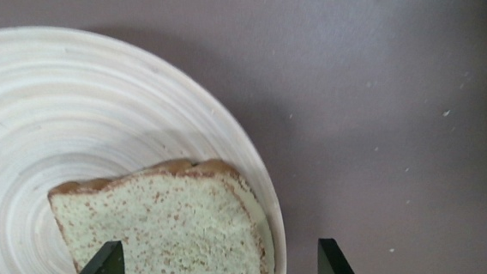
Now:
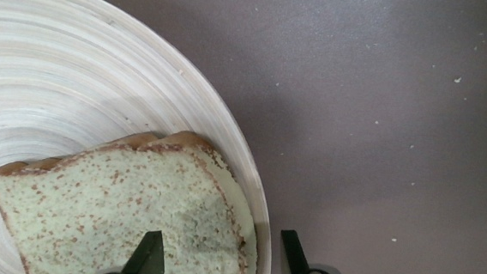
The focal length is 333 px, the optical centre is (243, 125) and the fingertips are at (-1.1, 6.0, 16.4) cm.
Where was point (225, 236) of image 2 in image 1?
[249, 247]
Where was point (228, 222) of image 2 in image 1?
[251, 235]
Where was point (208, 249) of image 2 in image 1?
[234, 258]
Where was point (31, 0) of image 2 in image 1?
[91, 52]
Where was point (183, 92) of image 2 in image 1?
[214, 127]
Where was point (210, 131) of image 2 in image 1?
[235, 159]
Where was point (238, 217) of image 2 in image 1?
[260, 232]
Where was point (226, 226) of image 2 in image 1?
[250, 239]
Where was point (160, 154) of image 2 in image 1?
[196, 179]
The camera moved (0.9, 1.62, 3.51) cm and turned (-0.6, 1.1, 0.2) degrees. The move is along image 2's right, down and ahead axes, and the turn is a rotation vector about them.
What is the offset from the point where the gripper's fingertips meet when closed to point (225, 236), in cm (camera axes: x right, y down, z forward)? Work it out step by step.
In image 1: (249, 247)
Lens distortion: small
With the camera's turn undone = (249, 247) rotated by (0.6, -1.1, -0.2) degrees = (243, 243)
Parallax in x = 243 - 225 = 18 px
Pixels from centre = 243 - 243 = 0 px
Depth = (focal length * move right - pixels from centre * move ahead) / parallax = (333 * 0.9 - 0 * 3.51) / 18 = (299.7 - 0) / 18 = 299.7 / 18 = 16.6 cm
Right of the camera = (x - centre x) * depth / focal length = (225 - 243) * 16.6 / 333 = -0.9 cm
Down from the camera = (y - centre y) * depth / focal length = (236 - 125) * 16.6 / 333 = 5.5 cm
Offset = (right, down, depth) - fingertips = (-0.9, 5.5, 16.6) - (-1.1, 6.0, 16.4) = (0.2, -0.5, 0.2) cm
Between the fingers? yes
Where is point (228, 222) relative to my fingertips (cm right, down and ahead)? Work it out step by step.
In image 1: (251, 235)
Lens distortion: small
With the camera's turn undone = (251, 235) rotated by (0.6, -1.1, -0.2) degrees = (245, 231)
Parallax in x = 245 - 228 = 17 px
Pixels from centre = 245 - 243 = 2 px
Depth = (focal length * move right - pixels from centre * move ahead) / parallax = (333 * 0.9 - 2 * 3.51) / 17 = (299.7 - 7.02) / 17 = 292.68 / 17 = 17.2 cm
Right of the camera = (x - centre x) * depth / focal length = (228 - 243) * 17.2 / 333 = -0.8 cm
Down from the camera = (y - centre y) * depth / focal length = (222 - 125) * 17.2 / 333 = 5.0 cm
Offset = (right, down, depth) - fingertips = (-0.8, 5.0, 17.2) - (-1.1, 6.0, 16.4) = (0.3, -1.0, 0.8) cm
Between the fingers? maybe
